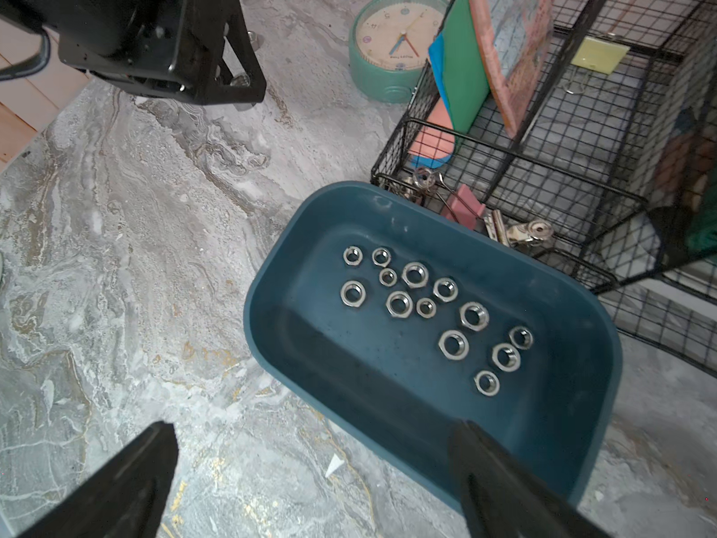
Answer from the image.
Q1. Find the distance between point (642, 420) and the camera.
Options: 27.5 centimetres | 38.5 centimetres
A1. 27.5 centimetres

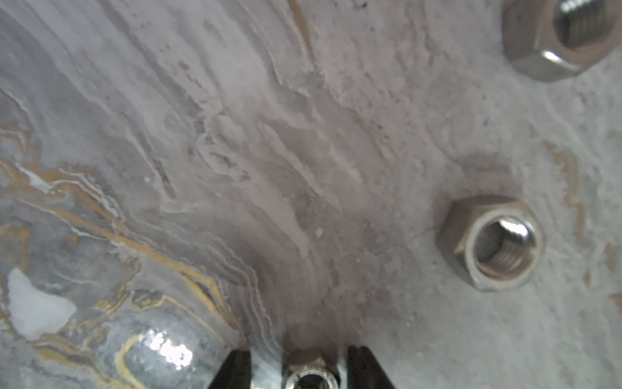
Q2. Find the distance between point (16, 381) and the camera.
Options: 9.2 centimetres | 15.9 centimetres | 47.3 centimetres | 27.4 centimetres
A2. 9.2 centimetres

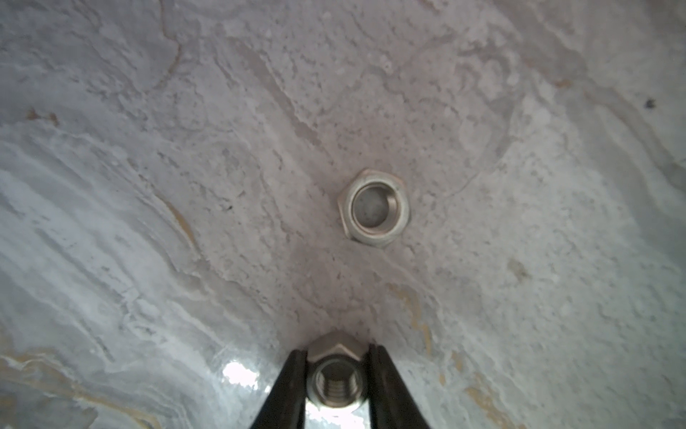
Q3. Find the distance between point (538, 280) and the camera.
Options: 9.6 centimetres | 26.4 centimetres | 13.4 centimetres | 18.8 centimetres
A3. 9.6 centimetres

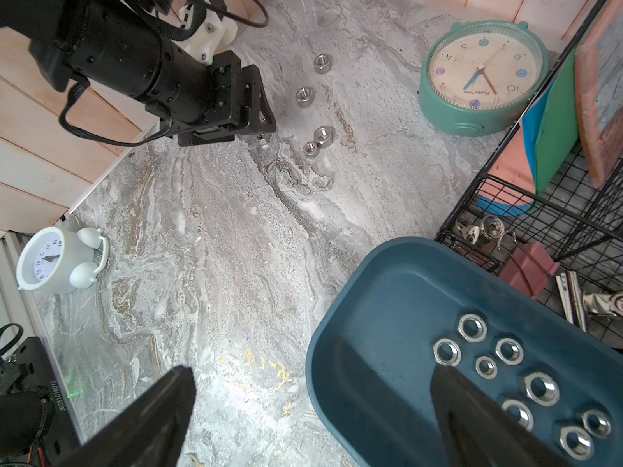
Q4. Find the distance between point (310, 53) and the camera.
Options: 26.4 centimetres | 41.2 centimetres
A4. 41.2 centimetres

